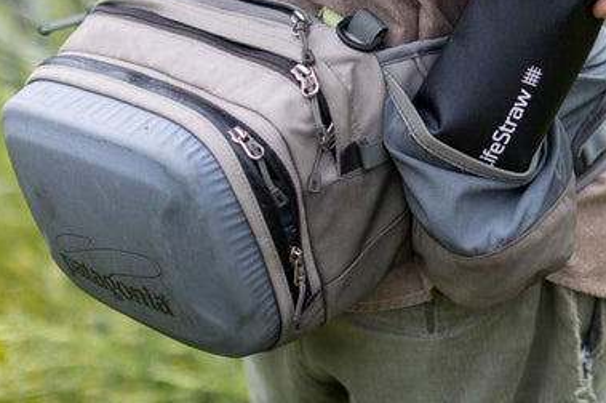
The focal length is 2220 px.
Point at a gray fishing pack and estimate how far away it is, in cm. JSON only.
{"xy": [275, 170], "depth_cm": 148.6}
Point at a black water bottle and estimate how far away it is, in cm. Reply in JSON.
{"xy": [523, 31], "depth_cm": 152.4}
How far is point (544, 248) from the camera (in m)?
1.553
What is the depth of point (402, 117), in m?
1.537
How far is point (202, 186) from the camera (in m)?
1.465
